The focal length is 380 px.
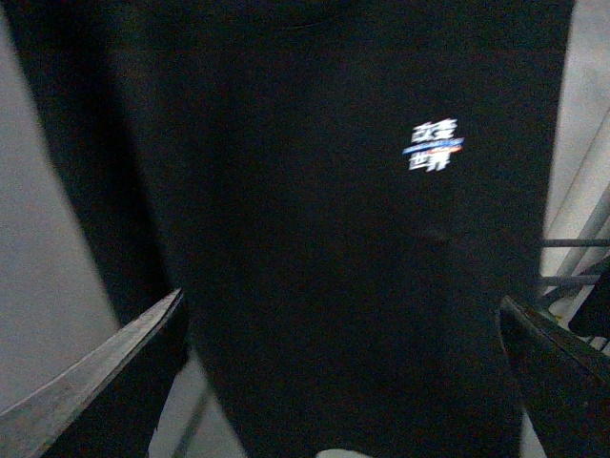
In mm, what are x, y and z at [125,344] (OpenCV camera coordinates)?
(-36, 22, 77)

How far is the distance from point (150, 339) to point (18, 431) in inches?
1.01

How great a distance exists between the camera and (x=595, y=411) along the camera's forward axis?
0.234 feet

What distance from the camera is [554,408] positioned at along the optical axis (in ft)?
0.27

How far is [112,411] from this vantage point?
0.07 meters

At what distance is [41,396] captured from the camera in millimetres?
64

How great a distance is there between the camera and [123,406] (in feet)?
0.24

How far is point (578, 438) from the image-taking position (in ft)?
0.25

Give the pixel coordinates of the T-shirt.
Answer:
(314,239)

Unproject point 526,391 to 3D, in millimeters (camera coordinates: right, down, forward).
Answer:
(53, 37, 90)

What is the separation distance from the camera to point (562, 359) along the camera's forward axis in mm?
78

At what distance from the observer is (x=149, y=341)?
0.259 feet
